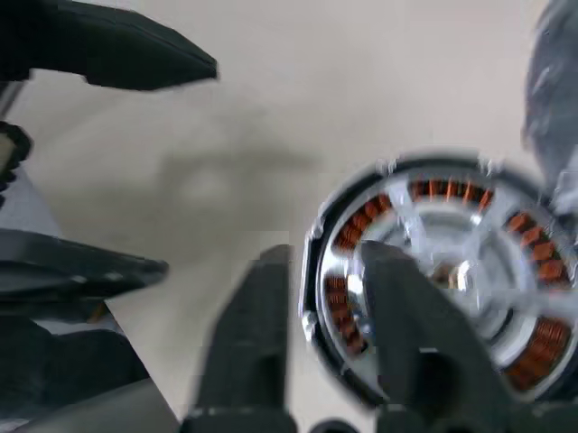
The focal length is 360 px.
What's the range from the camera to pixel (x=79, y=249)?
10.0 cm
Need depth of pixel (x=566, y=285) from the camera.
10.7 cm
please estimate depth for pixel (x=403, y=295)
7.2 cm
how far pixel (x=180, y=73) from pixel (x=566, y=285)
14.6 cm
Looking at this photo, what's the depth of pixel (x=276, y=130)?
19.7 cm
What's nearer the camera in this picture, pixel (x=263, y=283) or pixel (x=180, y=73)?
pixel (x=263, y=283)
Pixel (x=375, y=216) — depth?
12.0 cm
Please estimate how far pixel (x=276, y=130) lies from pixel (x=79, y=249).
12.5 cm
